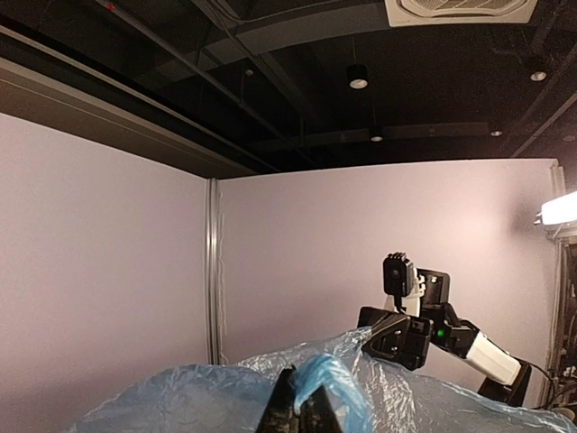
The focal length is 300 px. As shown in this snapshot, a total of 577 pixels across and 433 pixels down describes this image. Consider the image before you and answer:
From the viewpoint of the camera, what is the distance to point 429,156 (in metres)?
3.611

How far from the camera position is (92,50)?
5.720 feet

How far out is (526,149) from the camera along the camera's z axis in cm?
299.3

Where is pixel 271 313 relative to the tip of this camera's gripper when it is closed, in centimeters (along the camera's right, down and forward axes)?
(-7.3, 20.8, 78.6)

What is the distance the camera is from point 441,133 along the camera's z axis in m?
3.360

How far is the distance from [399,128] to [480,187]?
3.247 meters

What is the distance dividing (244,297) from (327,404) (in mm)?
881

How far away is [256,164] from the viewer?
3968 millimetres

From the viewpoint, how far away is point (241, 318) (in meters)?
0.917

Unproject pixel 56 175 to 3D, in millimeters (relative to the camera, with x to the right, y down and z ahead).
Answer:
(-478, -101, 470)

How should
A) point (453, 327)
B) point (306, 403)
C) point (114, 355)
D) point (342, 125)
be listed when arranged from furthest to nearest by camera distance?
point (342, 125), point (114, 355), point (453, 327), point (306, 403)

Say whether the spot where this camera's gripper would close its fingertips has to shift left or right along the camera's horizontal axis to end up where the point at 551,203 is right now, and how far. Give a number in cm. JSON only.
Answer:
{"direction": "right", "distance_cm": 55.0}

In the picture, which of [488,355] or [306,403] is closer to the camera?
[306,403]

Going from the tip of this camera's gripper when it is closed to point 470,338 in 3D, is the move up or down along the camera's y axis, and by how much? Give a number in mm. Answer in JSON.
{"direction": "down", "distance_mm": 126}

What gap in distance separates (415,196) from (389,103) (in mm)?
2846

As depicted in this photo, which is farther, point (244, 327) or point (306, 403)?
point (244, 327)

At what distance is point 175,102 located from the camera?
8.491 feet

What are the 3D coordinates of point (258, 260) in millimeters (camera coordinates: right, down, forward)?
(-114, 103, 909)

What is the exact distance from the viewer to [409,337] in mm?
347

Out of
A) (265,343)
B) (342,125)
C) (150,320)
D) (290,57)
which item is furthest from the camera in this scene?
(342,125)

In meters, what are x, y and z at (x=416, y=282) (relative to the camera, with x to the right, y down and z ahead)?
(0.155, 0.073, 0.364)

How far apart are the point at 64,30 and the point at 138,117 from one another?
1.075 metres

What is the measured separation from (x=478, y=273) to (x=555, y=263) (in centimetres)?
23.3

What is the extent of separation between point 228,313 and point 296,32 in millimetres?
1945

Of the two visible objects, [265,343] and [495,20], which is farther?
[495,20]

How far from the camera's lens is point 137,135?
256.4cm

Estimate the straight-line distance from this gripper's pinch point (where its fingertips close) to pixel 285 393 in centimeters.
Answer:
2.0
